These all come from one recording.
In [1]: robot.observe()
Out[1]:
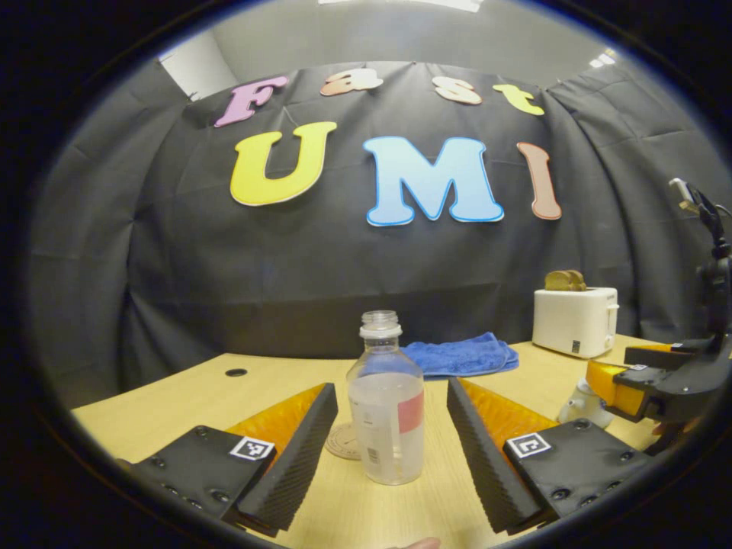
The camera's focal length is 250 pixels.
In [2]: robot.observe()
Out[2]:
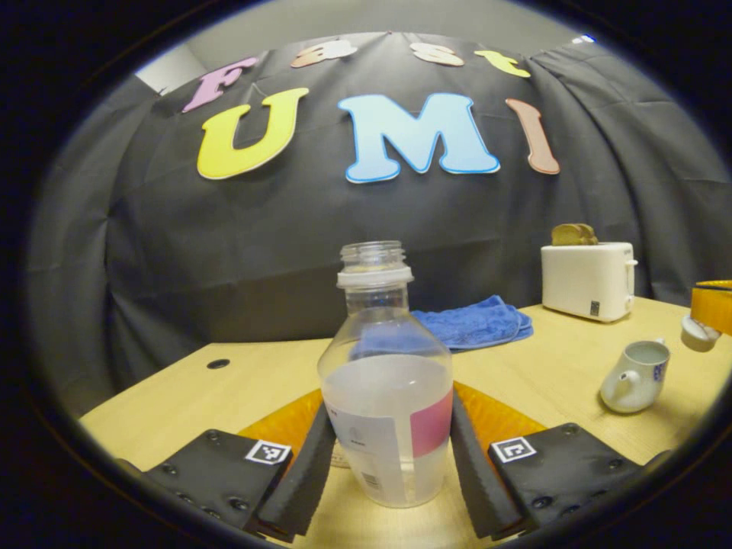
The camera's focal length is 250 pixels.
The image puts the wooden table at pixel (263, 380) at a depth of 38.1 cm.
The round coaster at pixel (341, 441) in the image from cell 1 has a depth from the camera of 25.4 cm.
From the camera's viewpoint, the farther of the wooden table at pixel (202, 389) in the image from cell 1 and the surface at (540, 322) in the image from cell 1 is the surface at (540, 322) in the image from cell 1.
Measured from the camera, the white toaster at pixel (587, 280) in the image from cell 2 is 34.3 cm away.
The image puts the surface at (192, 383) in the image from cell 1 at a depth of 41.9 cm.
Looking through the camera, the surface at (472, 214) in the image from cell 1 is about 59.7 cm away.
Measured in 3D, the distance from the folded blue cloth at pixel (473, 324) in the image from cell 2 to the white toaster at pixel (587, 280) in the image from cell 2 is 27.5 cm.
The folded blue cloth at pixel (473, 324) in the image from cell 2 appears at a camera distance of 42.2 cm.
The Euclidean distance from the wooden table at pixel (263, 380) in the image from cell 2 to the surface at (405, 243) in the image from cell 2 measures 43.4 cm.
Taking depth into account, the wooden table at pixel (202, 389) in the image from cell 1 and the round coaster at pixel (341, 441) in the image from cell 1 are 36.6 cm apart.
